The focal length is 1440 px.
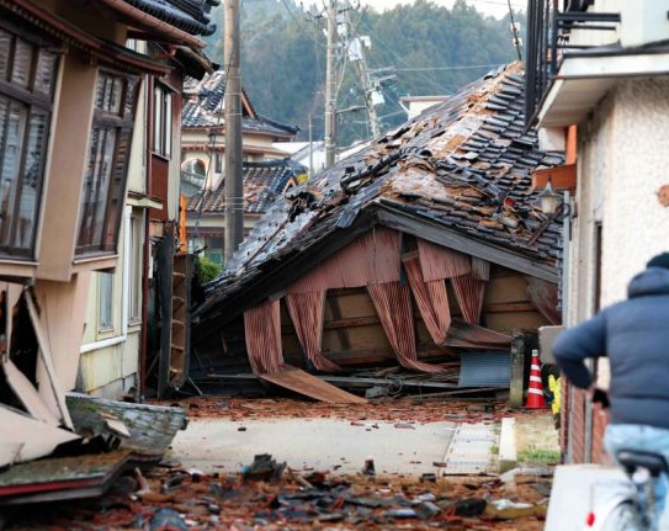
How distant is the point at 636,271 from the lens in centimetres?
946

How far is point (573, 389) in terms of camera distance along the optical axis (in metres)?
13.1

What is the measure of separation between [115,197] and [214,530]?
5030 mm

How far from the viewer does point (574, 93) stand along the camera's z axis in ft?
34.8

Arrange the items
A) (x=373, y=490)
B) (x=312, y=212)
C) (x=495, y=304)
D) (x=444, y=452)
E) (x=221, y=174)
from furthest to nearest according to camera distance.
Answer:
(x=221, y=174)
(x=312, y=212)
(x=495, y=304)
(x=444, y=452)
(x=373, y=490)

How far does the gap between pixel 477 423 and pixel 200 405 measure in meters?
5.04

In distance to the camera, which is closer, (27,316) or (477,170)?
(27,316)

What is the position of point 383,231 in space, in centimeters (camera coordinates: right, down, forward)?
(84, -59, 2458)

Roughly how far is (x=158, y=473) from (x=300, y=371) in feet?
35.8

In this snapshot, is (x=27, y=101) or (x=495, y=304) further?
(x=495, y=304)

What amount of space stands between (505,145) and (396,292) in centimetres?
505

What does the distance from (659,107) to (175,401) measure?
16.0 m

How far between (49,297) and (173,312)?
1085cm

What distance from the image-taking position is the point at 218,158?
5886 centimetres

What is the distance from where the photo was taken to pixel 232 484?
510 inches

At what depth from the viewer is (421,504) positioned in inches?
461

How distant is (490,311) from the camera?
24346 millimetres

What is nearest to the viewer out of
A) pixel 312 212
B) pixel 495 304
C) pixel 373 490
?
pixel 373 490

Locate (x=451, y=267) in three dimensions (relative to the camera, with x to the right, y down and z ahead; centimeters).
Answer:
(196, 4, 2417)

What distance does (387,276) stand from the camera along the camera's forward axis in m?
24.5

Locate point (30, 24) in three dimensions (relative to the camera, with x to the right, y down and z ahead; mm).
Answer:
(-2408, -1910, 11385)

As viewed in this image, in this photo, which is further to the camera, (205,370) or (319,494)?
(205,370)

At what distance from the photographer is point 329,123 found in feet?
150
